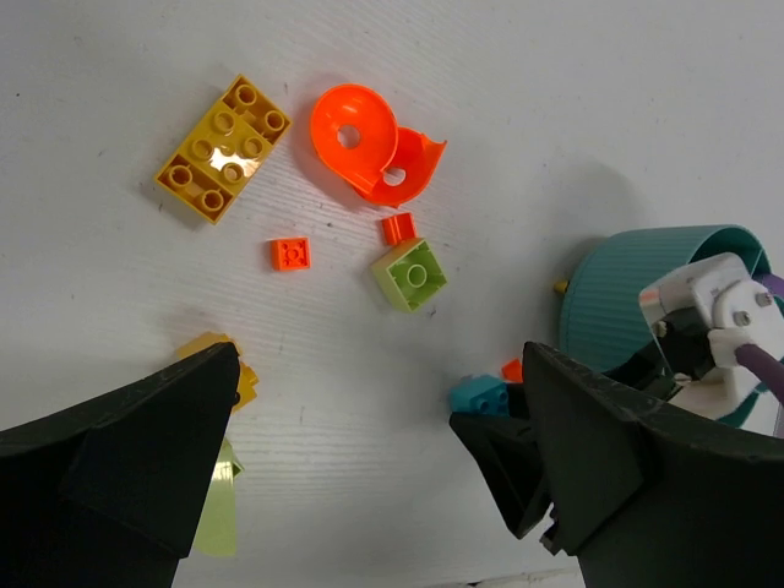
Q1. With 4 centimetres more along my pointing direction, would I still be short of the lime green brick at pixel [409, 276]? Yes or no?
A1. yes

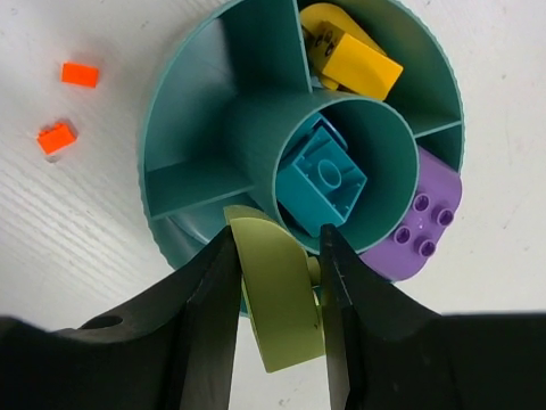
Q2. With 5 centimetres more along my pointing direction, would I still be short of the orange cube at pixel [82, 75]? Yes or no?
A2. yes

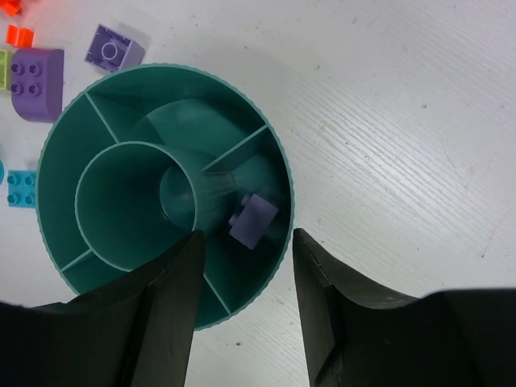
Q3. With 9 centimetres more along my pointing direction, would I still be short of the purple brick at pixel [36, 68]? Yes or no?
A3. yes

